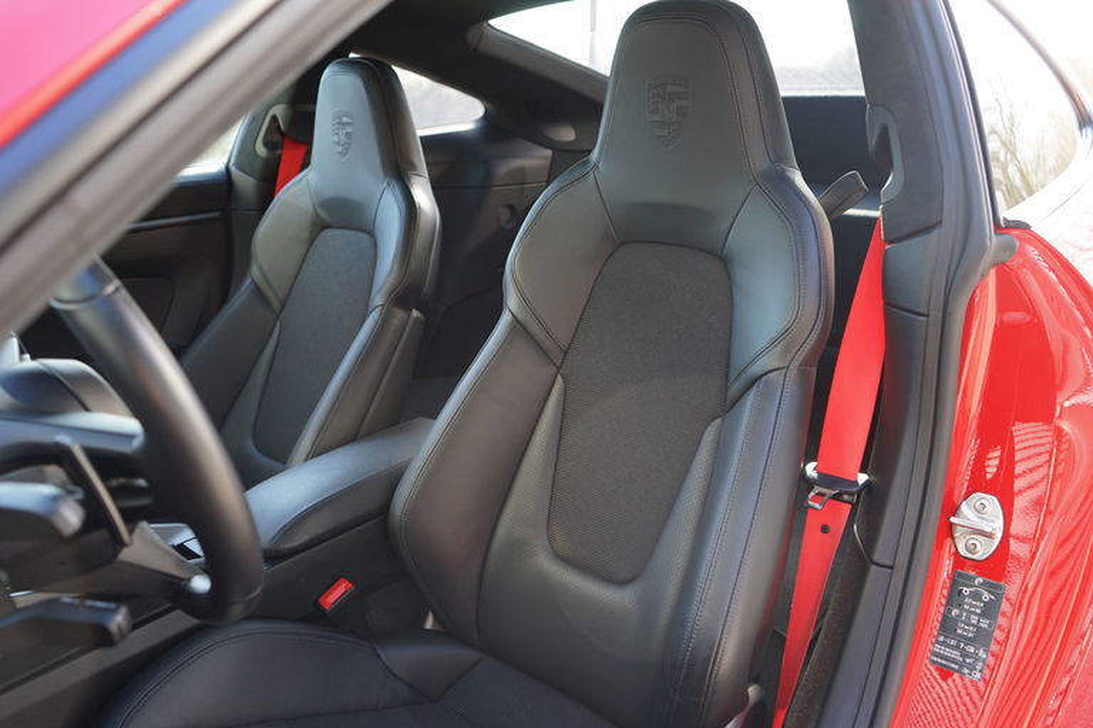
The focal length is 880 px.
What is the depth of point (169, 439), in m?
0.576
